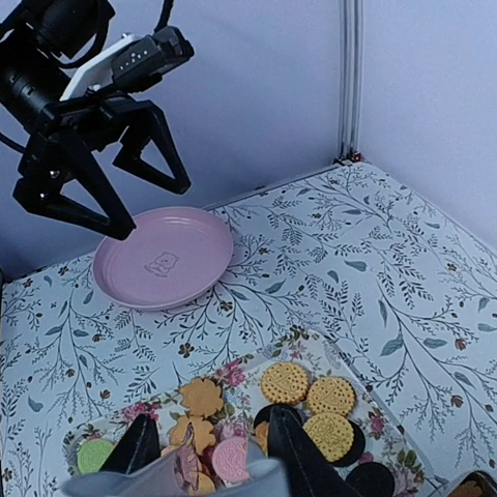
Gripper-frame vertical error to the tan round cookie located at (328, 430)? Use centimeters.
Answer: 17.5 centimeters down
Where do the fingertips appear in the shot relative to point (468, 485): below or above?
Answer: above
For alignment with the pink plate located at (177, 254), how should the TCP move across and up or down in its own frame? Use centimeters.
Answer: 4.5 centimeters left, 13.5 centimeters down
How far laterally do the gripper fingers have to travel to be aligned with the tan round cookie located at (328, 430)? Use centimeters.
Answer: 10.5 centimeters right
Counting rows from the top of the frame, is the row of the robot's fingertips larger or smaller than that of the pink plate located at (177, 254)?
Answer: larger
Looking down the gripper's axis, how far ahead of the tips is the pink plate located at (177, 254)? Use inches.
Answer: 15.2 inches
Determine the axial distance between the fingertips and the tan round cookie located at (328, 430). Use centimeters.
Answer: 11.4 centimeters
